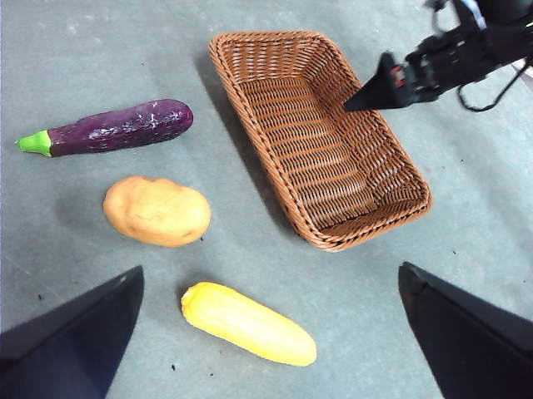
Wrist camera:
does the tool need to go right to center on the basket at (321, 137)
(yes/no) yes
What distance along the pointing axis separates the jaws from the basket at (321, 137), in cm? Around 40.2 centimeters forward.
